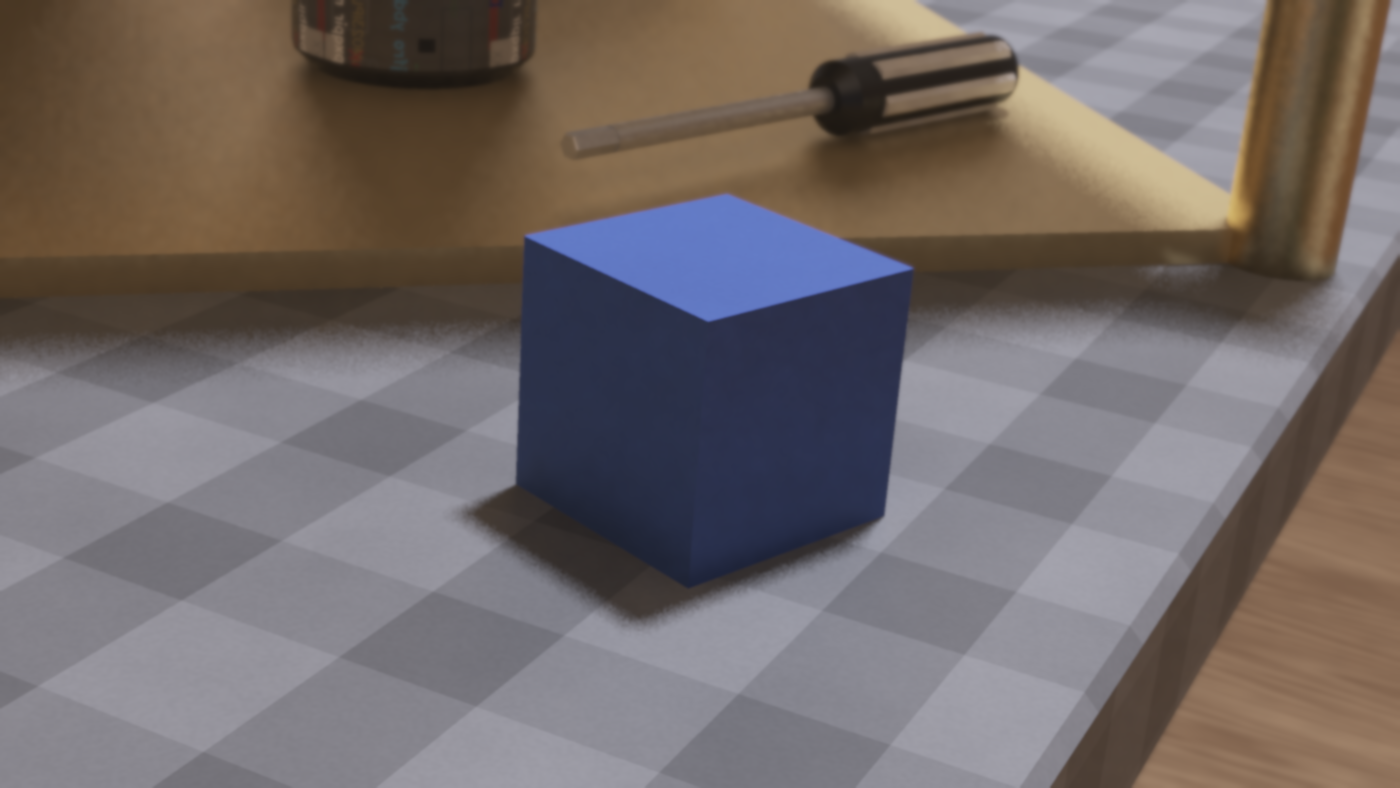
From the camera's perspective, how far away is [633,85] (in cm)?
43.3

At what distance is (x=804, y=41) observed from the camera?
19.06 inches

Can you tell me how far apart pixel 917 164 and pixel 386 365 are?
137 mm

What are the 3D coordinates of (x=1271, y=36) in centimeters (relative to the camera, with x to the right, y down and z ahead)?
(10.2, -6.4, 35.2)

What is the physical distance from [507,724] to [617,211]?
157mm

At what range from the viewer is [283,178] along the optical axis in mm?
355

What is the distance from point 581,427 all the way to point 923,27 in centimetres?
28.7

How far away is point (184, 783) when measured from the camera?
0.20 metres

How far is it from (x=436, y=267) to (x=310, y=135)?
68 mm

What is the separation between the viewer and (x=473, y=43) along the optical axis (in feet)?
1.36

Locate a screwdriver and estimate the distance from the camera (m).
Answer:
[843,96], 0.396 m

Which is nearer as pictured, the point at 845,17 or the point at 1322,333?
the point at 1322,333

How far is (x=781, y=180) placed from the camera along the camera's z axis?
375 mm

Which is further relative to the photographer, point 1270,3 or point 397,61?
point 397,61

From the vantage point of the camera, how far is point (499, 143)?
38.5cm

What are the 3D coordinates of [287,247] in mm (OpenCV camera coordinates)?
(-67, -24, 321)

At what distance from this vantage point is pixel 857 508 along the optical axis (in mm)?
256

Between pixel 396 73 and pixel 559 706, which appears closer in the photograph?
pixel 559 706
